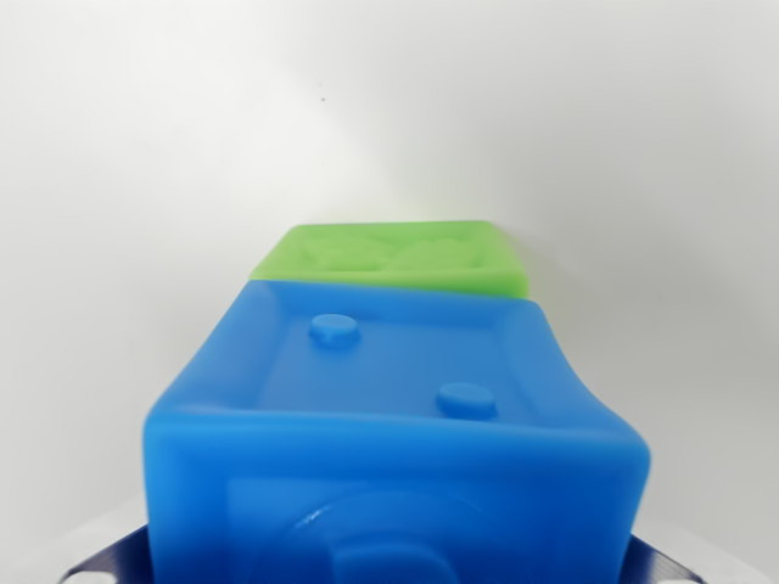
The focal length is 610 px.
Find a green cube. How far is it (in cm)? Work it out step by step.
Location: (396, 258)
Edges: (276, 244), (520, 261)
Size in pixels = sqrt((520 - 276)**2 + (261 - 244)**2) = 245 px
True size ~ 5.5 cm
Depth = focal length * true size / size in pixels = 610 * 5.5 / 245 = 13.7 cm
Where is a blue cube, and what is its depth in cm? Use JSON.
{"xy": [396, 426], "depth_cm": 6.9}
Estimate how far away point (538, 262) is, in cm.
17.0
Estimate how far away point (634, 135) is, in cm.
15.9
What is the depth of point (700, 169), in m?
0.16
